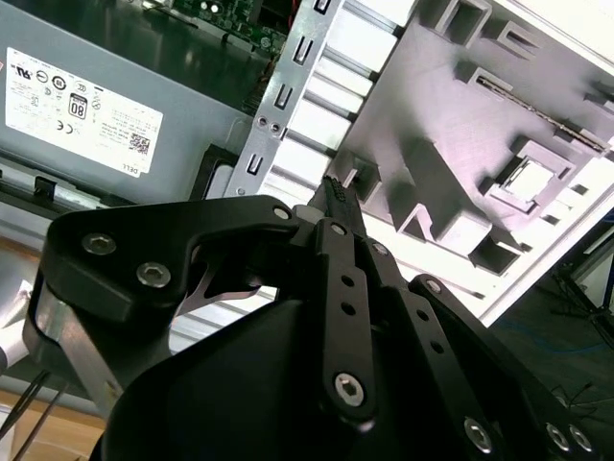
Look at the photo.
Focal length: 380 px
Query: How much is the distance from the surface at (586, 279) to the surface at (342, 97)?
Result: 140.8 cm
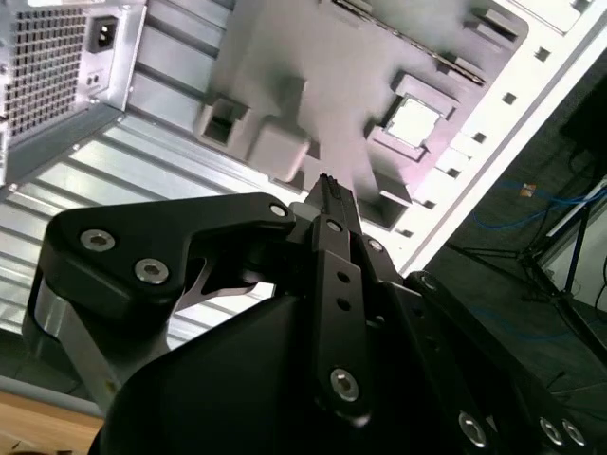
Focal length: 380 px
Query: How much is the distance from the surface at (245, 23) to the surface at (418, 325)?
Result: 29.1 cm
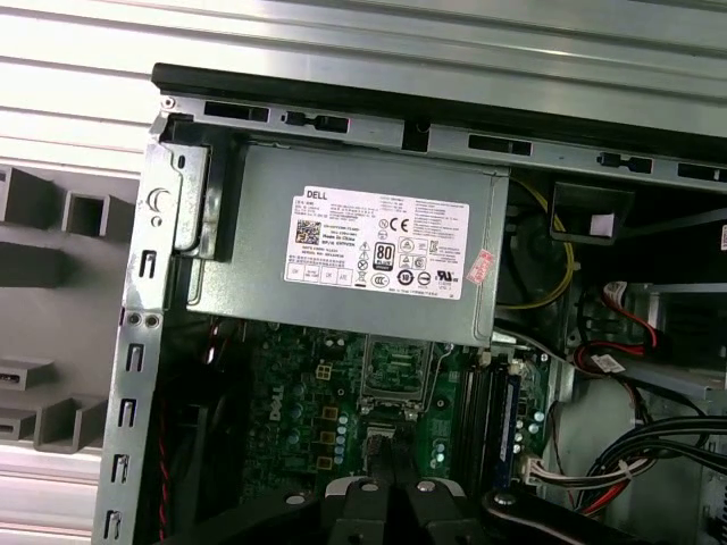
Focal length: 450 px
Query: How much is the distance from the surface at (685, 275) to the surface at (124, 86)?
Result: 41.2 cm
